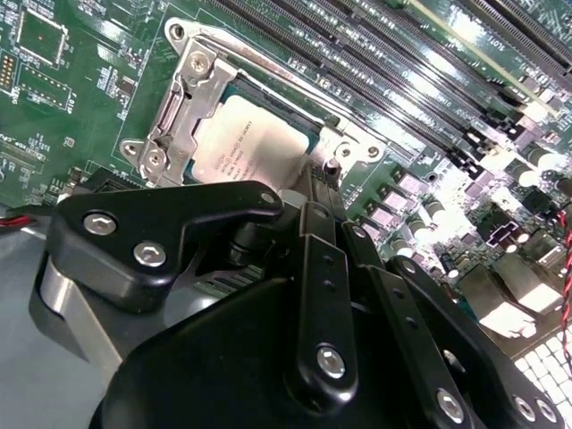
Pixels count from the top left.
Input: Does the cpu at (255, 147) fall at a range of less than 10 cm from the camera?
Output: No
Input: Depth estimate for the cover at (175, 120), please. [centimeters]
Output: 14.6 cm
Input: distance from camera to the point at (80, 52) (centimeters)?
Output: 13.8 cm
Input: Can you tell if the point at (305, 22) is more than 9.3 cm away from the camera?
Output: Yes
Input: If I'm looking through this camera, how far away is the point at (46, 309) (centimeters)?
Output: 7.9 cm
